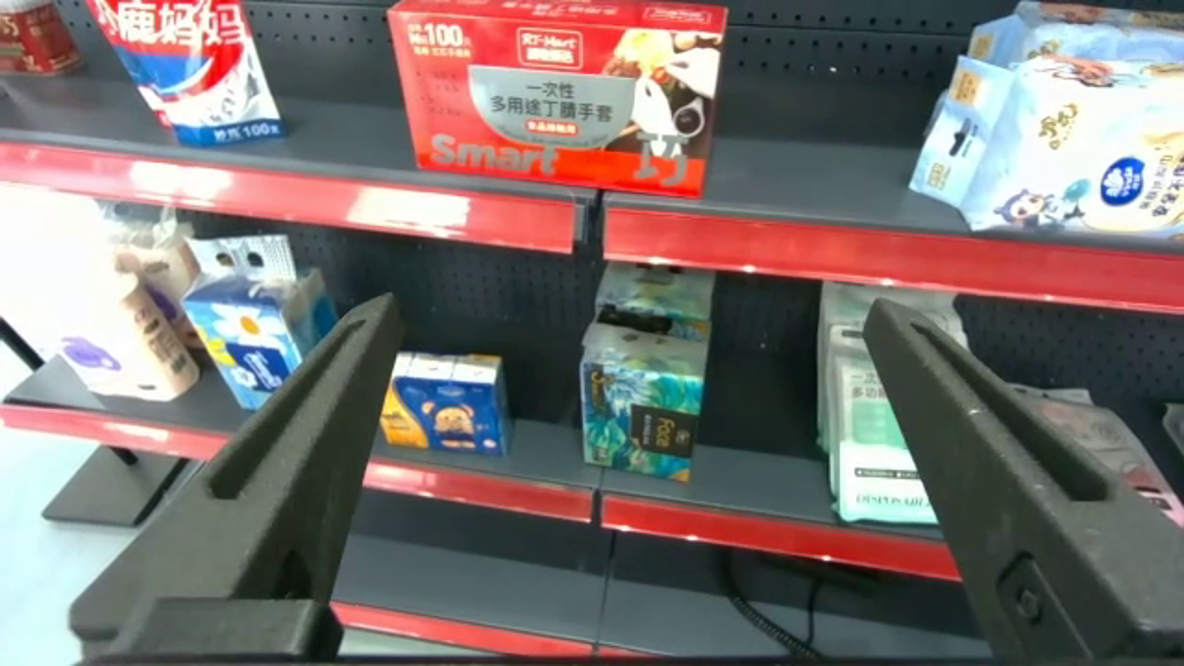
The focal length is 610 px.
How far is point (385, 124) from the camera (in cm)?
55.9
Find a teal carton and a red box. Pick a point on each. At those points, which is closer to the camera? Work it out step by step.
Teal carton: pixel (644, 370), depth ≈ 62.9 cm
Red box: pixel (555, 93), depth ≈ 44.2 cm
Depths: 44.2 < 62.9
Answer: red box
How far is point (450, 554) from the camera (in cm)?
103.3
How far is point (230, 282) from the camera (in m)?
0.706
